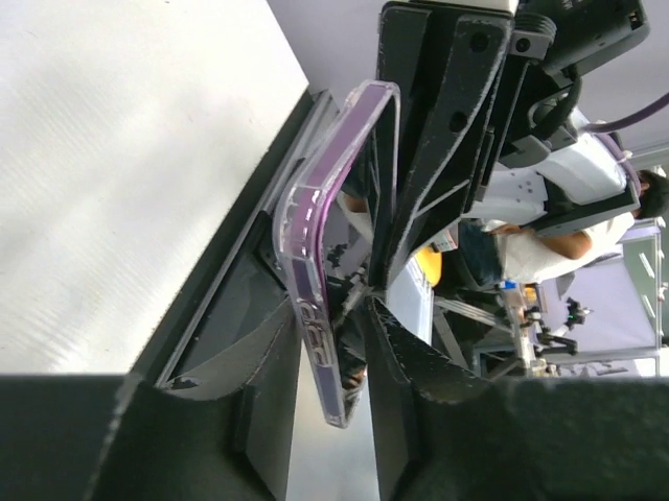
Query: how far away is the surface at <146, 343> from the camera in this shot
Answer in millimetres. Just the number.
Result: 311
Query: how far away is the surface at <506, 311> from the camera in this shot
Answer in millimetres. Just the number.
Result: 3050
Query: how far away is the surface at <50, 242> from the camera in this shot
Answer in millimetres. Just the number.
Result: 261
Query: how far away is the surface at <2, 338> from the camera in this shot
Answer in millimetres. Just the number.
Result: 229
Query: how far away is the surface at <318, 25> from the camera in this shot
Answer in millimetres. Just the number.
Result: 637
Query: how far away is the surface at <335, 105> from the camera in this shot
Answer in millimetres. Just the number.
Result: 722
